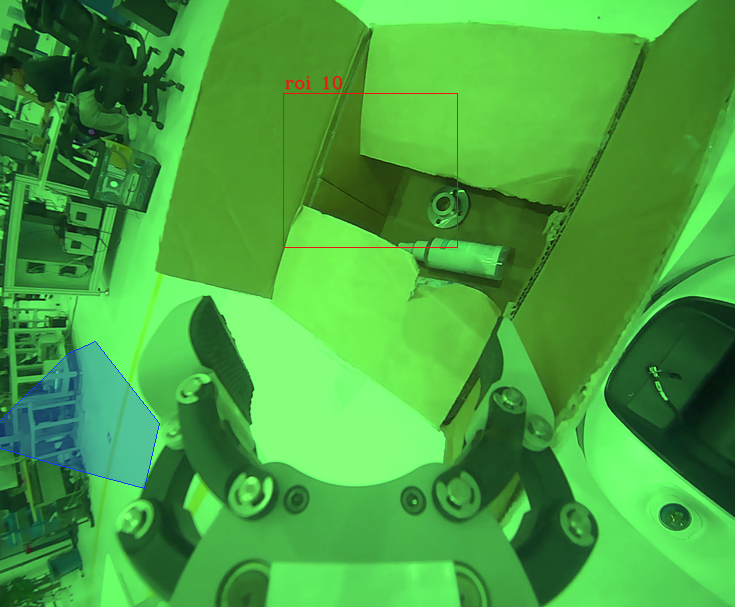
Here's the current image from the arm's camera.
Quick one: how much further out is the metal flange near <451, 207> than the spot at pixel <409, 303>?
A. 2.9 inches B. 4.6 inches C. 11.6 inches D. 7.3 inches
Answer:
B.
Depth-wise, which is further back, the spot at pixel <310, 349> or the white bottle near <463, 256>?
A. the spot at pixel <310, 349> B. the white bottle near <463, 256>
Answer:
A.
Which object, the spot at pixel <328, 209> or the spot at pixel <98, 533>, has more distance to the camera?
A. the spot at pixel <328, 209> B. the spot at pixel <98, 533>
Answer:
B.
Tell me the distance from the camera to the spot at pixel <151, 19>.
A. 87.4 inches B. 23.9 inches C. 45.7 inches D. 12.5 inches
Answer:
A.
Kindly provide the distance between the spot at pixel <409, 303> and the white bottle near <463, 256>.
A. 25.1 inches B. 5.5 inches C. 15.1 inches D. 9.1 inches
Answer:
B.
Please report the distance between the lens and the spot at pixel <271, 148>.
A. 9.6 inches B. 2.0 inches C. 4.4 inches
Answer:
A.
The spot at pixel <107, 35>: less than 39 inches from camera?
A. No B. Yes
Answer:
A.
